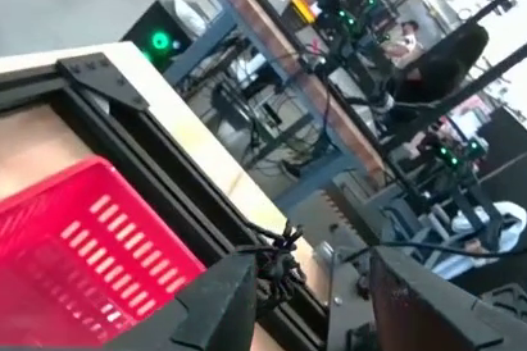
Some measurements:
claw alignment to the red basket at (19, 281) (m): left by 0.144; down by 0.059
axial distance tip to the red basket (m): 0.088
